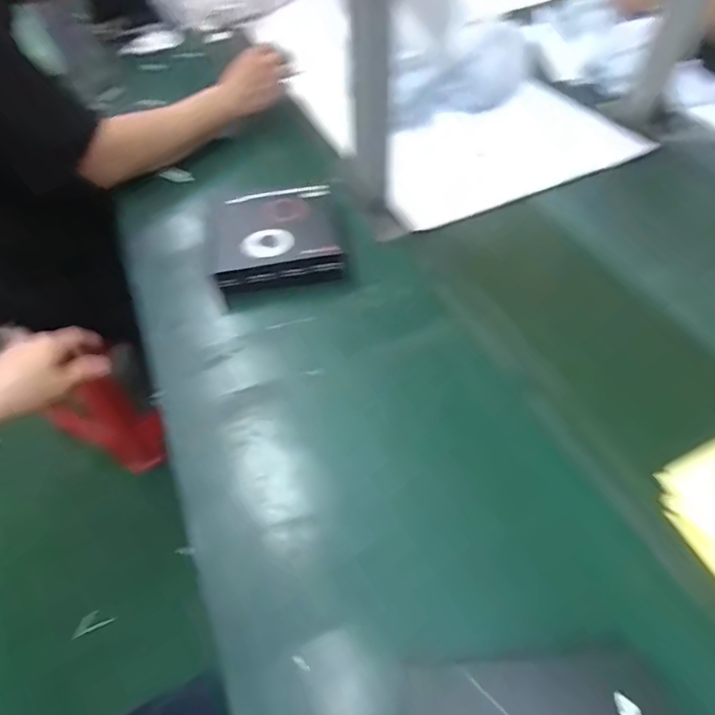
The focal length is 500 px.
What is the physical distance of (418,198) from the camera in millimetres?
761

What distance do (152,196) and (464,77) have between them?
0.533 meters

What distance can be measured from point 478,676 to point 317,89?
1.445 metres

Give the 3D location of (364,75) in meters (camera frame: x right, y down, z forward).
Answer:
(0.007, -0.293, 0.503)

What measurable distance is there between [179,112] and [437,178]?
40.9cm

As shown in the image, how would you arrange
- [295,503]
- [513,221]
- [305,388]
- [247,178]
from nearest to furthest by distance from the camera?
[295,503] < [305,388] < [513,221] < [247,178]

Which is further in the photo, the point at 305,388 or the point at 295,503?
the point at 305,388

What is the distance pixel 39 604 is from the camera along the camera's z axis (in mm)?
1021

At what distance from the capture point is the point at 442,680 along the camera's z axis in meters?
0.379

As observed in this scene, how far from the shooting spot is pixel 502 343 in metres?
0.527

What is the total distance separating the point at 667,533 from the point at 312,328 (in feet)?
1.330

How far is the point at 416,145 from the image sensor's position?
29.89 inches

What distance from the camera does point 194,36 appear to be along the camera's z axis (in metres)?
1.062

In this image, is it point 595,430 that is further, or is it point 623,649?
point 595,430

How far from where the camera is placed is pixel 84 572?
1036 millimetres

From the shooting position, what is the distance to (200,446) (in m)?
0.449

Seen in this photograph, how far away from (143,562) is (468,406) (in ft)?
2.850

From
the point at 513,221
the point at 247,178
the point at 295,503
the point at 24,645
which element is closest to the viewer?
the point at 295,503

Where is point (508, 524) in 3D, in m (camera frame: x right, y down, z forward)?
(0.158, 0.175, 0.530)

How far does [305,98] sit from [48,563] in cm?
128.2

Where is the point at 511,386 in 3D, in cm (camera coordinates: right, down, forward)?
(16.4, 3.1, 53.3)

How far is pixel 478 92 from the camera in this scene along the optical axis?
2.711ft
